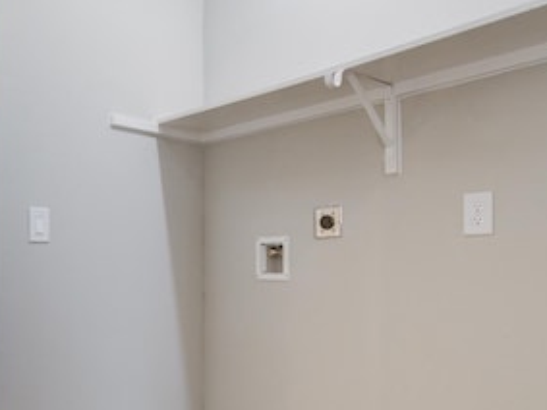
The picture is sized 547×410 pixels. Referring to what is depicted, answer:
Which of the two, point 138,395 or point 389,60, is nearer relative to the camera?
point 389,60

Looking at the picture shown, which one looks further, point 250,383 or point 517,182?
point 250,383

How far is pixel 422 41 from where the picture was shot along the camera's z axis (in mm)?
1614

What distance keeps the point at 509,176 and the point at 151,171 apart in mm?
1373

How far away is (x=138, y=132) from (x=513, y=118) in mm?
1394

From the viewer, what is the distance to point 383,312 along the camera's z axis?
1980 millimetres

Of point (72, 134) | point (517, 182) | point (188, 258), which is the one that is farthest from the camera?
point (188, 258)

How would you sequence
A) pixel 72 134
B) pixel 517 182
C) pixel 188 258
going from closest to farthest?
pixel 517 182, pixel 72 134, pixel 188 258

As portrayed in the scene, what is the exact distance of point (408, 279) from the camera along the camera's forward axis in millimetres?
1928

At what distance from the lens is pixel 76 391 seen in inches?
78.9

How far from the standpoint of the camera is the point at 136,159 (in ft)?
7.66

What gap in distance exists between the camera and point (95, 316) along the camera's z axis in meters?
2.11

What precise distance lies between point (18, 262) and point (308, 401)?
1245mm

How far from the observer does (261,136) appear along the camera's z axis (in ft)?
7.93

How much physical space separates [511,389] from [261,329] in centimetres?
98

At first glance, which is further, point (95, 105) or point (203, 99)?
point (203, 99)

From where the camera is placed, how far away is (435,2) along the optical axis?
6.79 ft

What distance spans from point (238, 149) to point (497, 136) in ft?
3.53

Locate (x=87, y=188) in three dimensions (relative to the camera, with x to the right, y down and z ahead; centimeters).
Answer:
(-75, -7, 213)

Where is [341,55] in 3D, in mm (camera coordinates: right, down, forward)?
(240, -573, 2288)

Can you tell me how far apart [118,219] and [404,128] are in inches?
45.3

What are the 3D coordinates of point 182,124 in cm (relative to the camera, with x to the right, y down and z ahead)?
(-41, -35, 242)

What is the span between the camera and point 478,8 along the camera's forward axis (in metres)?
1.97
